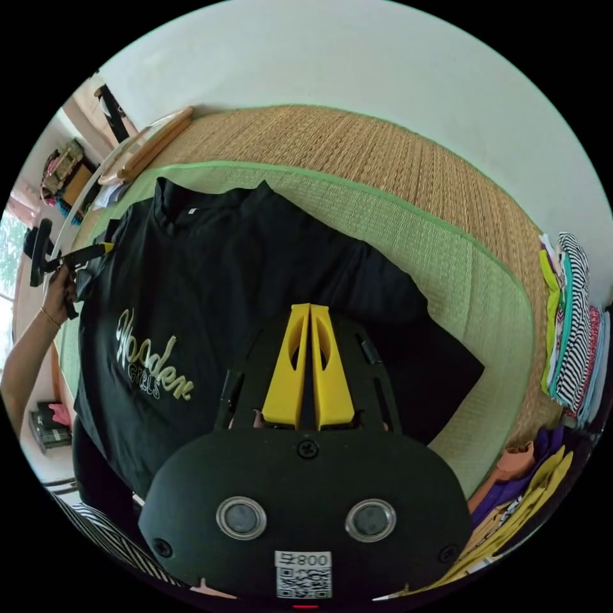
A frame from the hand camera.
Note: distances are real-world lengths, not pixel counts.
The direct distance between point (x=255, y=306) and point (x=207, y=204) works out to 24.8 cm.
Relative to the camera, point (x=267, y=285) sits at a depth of 25.4 cm.
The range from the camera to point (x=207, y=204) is 29.0 cm.
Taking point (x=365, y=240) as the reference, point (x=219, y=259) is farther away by 4.3 cm.
